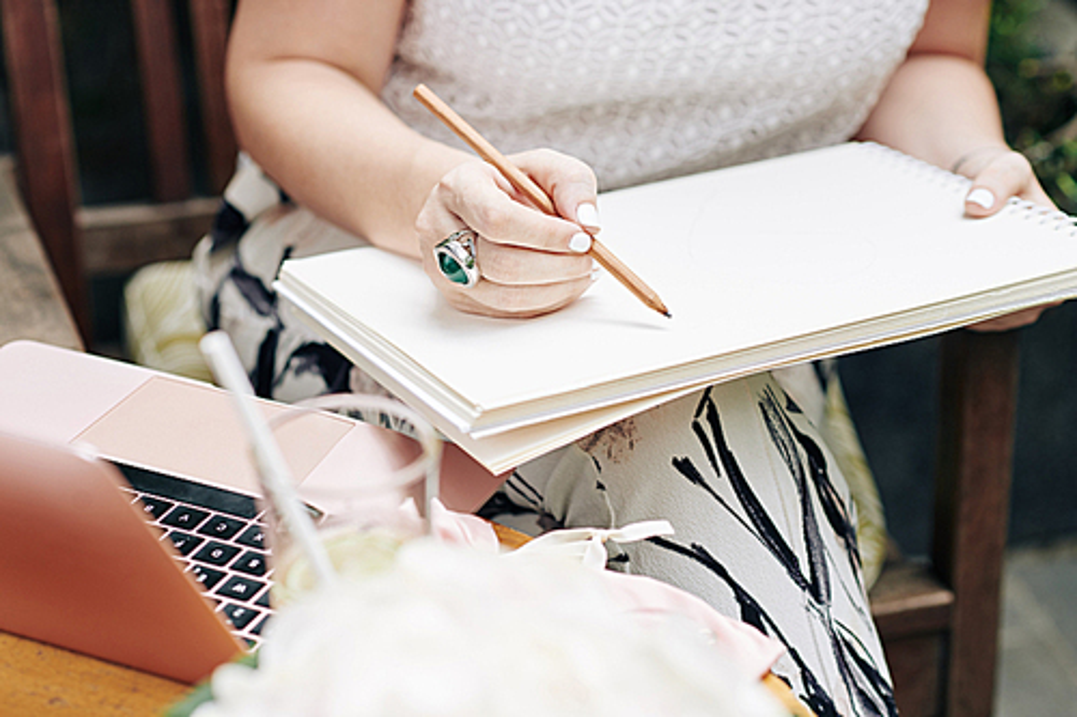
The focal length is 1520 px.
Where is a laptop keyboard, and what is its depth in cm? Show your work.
Location: (212, 543)
Edges: (121, 464), (268, 619)
Apparent size = √((268 - 121)² + (619 - 464)²) = 214 px
Real size ≈ 10.2 cm
Depth = focal length × real size / apparent size = 1520 × 10.2 / 214 = 72.4 cm
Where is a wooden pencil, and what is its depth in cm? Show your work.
Location: (537, 194)
Edges: (416, 87), (670, 315)
Apparent size = √((670 - 416)² + (315 - 87)²) = 341 px
Real size ≈ 18.6 cm
Depth = focal length × real size / apparent size = 1520 × 18.6 / 341 = 82.9 cm
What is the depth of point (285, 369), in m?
1.049
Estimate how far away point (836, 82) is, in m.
1.092
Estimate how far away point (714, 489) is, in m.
0.849
